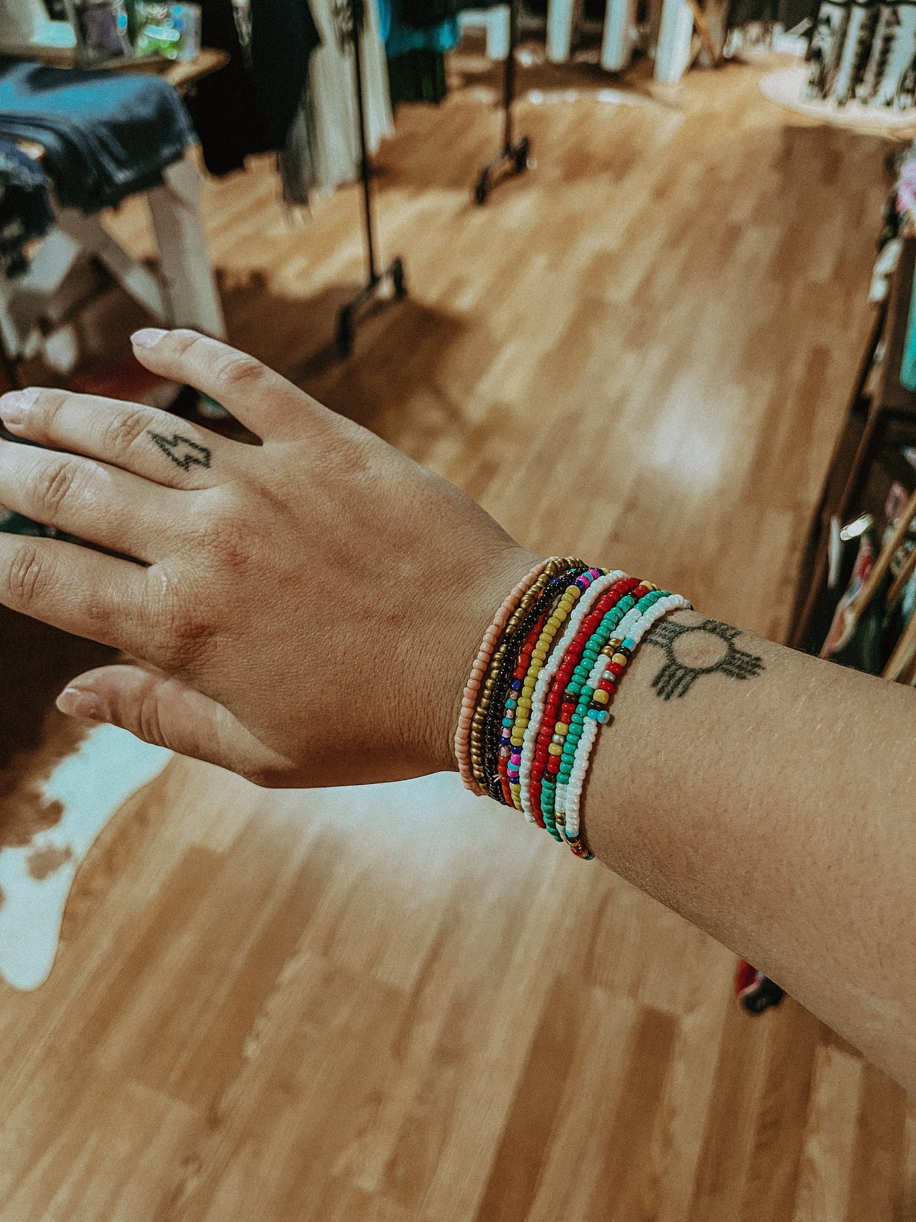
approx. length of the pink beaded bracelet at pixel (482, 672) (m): 0.057
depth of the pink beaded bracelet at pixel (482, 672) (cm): 28.9
